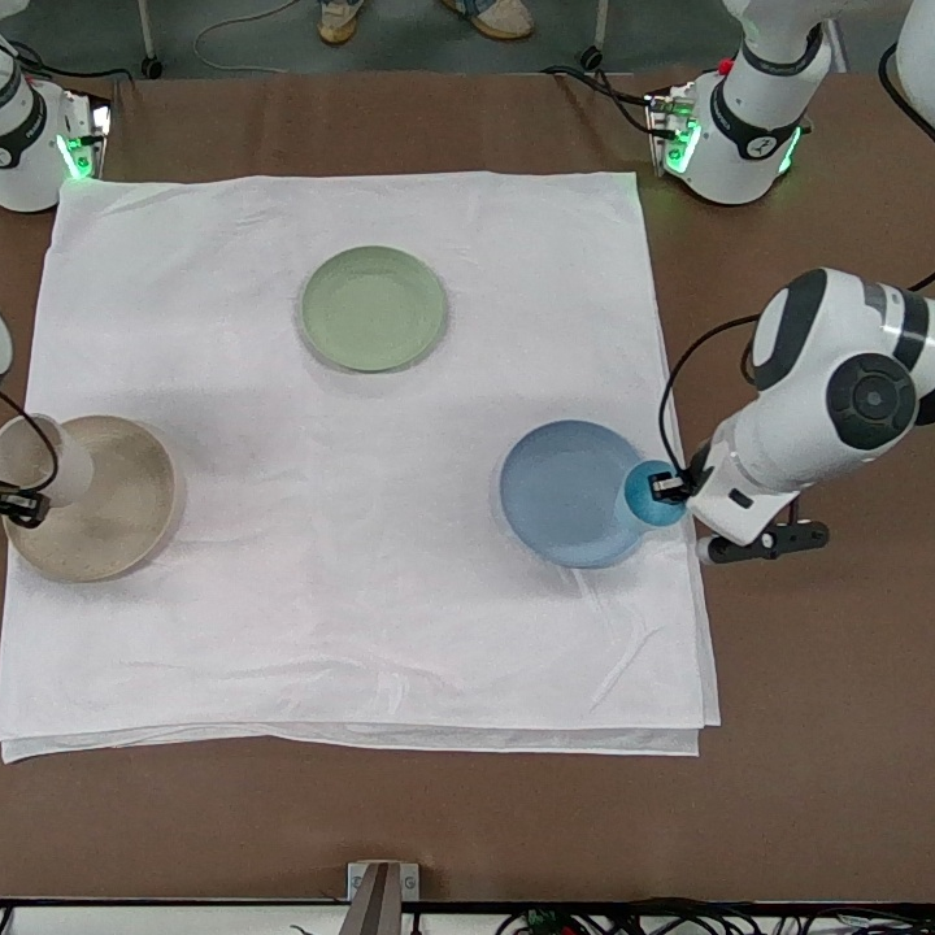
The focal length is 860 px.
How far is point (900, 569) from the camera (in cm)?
108.0
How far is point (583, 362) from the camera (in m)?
1.181
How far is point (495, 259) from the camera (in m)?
1.244
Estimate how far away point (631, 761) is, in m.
1.004
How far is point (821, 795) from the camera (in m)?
0.988
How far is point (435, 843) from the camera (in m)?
0.966
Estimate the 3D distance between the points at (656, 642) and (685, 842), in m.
0.225
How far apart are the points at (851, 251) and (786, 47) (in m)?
0.360
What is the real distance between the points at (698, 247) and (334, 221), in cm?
53.3
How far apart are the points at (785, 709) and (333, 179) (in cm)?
94.4
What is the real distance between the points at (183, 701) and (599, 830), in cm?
50.4
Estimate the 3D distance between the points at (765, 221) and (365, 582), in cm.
79.3
